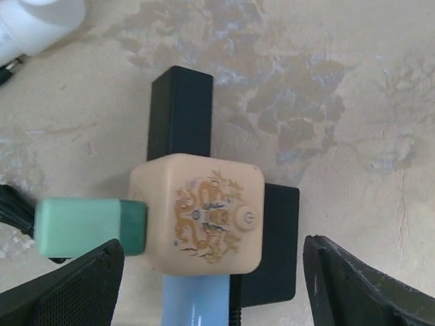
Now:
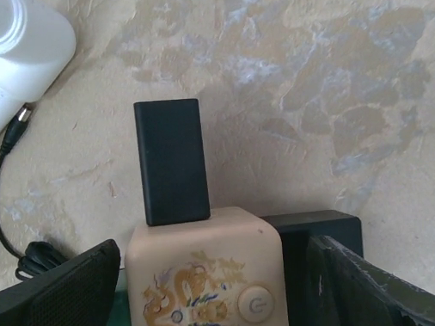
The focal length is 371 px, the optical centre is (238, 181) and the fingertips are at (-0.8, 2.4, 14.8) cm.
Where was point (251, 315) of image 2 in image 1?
[244, 223]
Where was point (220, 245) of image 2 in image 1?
[230, 171]
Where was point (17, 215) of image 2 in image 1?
out of view
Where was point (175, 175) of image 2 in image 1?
[192, 122]
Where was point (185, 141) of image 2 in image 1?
[200, 104]
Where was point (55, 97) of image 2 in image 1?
[47, 59]
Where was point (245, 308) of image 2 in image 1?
[241, 218]
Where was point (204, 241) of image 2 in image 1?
[220, 165]
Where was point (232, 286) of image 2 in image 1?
[233, 201]
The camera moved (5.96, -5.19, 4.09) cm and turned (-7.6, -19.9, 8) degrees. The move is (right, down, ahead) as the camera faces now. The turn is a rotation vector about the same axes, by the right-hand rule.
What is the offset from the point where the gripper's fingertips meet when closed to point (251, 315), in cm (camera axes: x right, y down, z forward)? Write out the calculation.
Same point in image 1: (244, 223)
Lens distortion: small
With the camera's turn undone = (244, 223) rotated by (7.6, 19.9, -8) degrees = (381, 164)
Shift in y = 164 - 315 = -151 px
Pixels from centre = 164 - 181 = -17 px
Depth = (focal length × move down - pixels from centre × move ahead) / shift = (371 × (-5.19) - (-17) × 4.09) / (-151) = (-1925.49 - (-69.53)) / (-151) = -1855.96 / (-151) = 12.3 cm
Right of the camera = (x - centre x) × depth / focal length = (251 - 238) × 12.3 / 371 = 0.4 cm
Down from the camera = (y - centre y) × depth / focal length = (315 - 181) × 12.3 / 371 = 4.4 cm
From the fingertips = (right, down, depth) - fingertips = (0.4, 4.4, 12.3) - (-0.8, 2.4, 14.8) = (1.2, 2.0, -2.5) cm
Between the fingers? maybe
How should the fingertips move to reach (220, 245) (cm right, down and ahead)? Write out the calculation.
Same point in image 1: (230, 171)
Lens distortion: small
With the camera's turn undone = (230, 171) rotated by (7.6, 19.9, -8) degrees = (359, 111)
Shift in x = 359 - 220 = 139 px
Pixels from centre = 359 - 238 = 121 px
Depth = (focal length × move right - pixels from centre × move ahead) / shift = (371 × 5.96 - 121 × 4.09) / 139 = (2211.16 - 494.89) / 139 = 1716.27 / 139 = 12.3 cm
Right of the camera = (x - centre x) × depth / focal length = (220 - 238) × 12.3 / 371 = -0.6 cm
Down from the camera = (y - centre y) × depth / focal length = (245 - 181) × 12.3 / 371 = 2.1 cm
From the fingertips = (right, down, depth) - fingertips = (-0.6, 2.1, 12.3) - (-0.8, 2.4, 14.8) = (0.2, -0.3, -2.5) cm
Between the fingers? no
